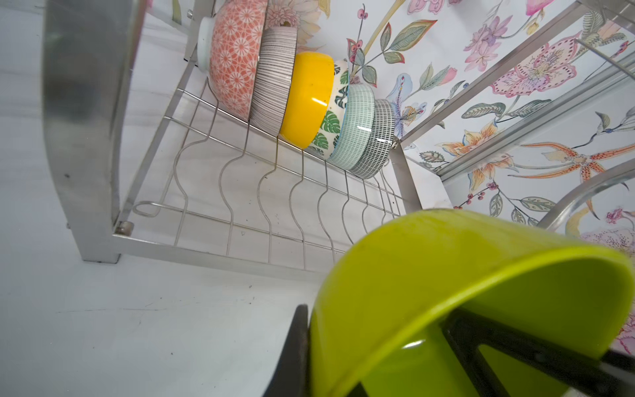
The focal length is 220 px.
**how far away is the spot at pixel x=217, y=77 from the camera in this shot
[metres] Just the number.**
0.215

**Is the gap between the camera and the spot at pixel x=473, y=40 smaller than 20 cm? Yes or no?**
no

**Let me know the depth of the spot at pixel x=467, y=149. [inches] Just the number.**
26.8

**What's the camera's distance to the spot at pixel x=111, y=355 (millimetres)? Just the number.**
148

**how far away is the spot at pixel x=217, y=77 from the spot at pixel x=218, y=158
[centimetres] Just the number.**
8.4

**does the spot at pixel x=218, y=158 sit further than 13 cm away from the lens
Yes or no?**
yes

